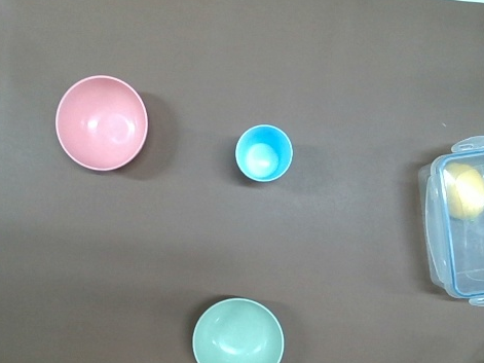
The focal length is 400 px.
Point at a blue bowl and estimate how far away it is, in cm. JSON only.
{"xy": [265, 152], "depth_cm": 60.4}
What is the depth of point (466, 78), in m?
0.602
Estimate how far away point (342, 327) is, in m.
0.633
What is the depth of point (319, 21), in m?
0.602
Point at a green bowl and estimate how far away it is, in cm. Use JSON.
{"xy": [237, 333], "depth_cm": 63.2}
